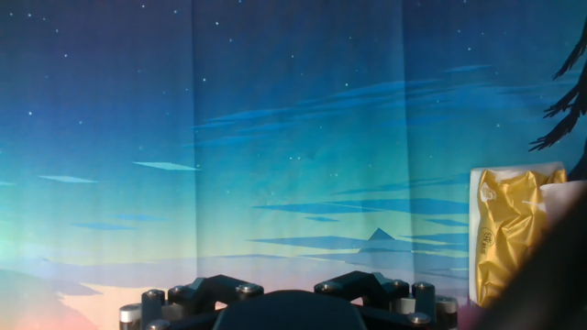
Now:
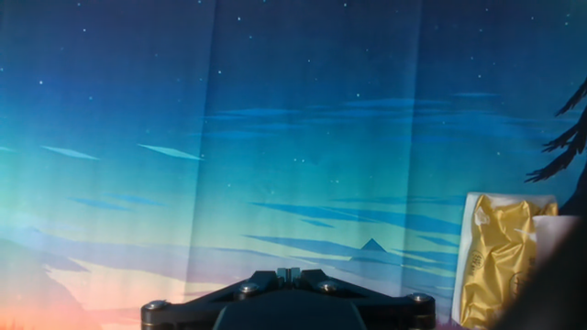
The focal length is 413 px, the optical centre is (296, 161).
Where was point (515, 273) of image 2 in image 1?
[527, 247]
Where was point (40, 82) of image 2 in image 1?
[31, 112]
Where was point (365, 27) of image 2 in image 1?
[345, 14]
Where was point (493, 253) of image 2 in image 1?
[503, 228]
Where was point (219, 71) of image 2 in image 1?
[204, 79]
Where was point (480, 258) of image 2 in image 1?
[490, 234]
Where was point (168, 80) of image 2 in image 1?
[154, 94]
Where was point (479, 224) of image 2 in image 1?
[485, 200]
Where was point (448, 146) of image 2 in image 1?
[445, 124]
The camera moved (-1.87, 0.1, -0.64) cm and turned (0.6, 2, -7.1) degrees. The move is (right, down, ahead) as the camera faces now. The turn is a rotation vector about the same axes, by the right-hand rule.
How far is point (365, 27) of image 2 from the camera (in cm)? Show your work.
In image 1: (345, 14)
Lens distortion: small
With the camera's turn undone = (345, 14) rotated by (-0.6, -2, 7.1) degrees = (348, 26)
Parallax in x = 348 - 365 = -17 px
Pixels from centre = 348 - 296 = 52 px
Depth = (focal length · move right - pixels from centre · move ahead) / parallax = (413 · (-1.87) - 52 · (-0.64)) / (-17) = (-772.31 - (-33.28)) / (-17) = -739.03 / (-17) = 43.5 cm
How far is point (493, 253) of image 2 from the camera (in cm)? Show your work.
In image 1: (503, 228)
Lens distortion: small
With the camera's turn undone = (503, 228) rotated by (-0.6, -2, 7.1) degrees = (476, 255)
Parallax in x = 476 - 493 = -17 px
Pixels from centre = 476 - 296 = 180 px
Depth = (focal length · move right - pixels from centre · move ahead) / parallax = (413 · (-1.87) - 180 · (-0.64)) / (-17) = (-772.31 - (-115.2)) / (-17) = -657.11 / (-17) = 38.7 cm
